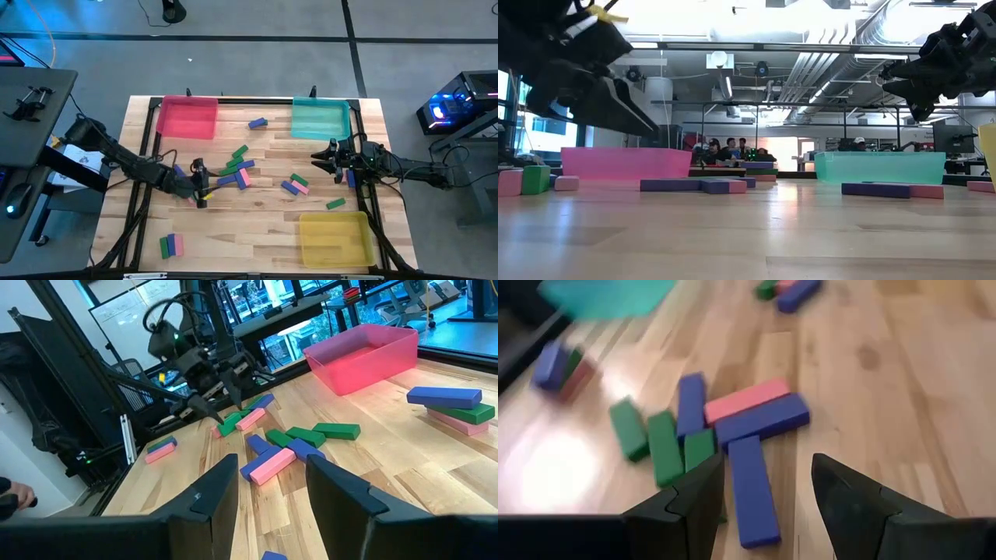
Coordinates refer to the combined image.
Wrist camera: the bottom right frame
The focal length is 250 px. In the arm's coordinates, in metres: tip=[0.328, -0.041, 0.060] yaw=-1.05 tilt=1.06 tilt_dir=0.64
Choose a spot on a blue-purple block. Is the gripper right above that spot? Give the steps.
Blue-purple block: at (752, 486)
Going straight down, the gripper lands at: (787, 521)
Error right in the picture: about -0.020 m
Error up in the picture: about 0.021 m
Picture right, in the arm's axes = (cos(yaw), sin(yaw)) = (cos(-1.05), sin(-1.05)) = (0.498, -0.867)
Picture up, in the arm's axes = (-sin(yaw), cos(yaw)) = (0.867, 0.498)
Move = error right * picture right + error up * picture up = -0.020 * (0.498, -0.867) + 0.021 * (0.867, 0.498) = (0.008, 0.028) m
Goal = tip + move = (0.328, -0.041) + (0.008, 0.028) = (0.336, -0.013) m
Length of the move = sqrt(0.008^2 + 0.028^2) = 0.029 m
Lined up (within 0.02 m)? 0.029 >= 0.02, so no
